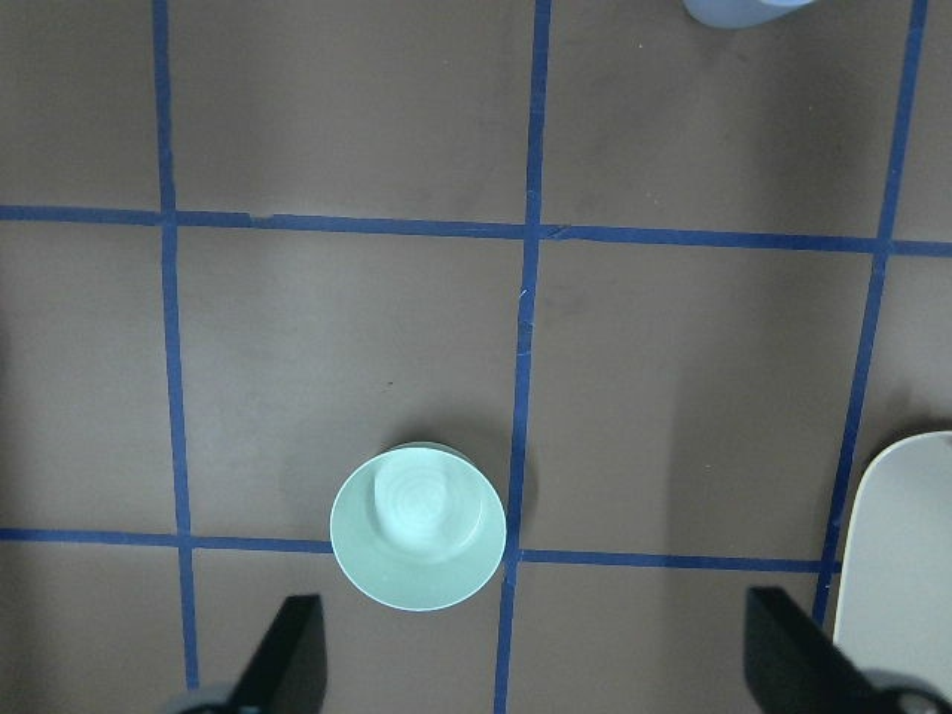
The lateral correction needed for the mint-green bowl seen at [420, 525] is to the left.
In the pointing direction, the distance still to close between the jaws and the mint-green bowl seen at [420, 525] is 0.347 m.
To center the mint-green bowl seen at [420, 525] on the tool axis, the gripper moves 0.058 m to the left and 0.101 m down.
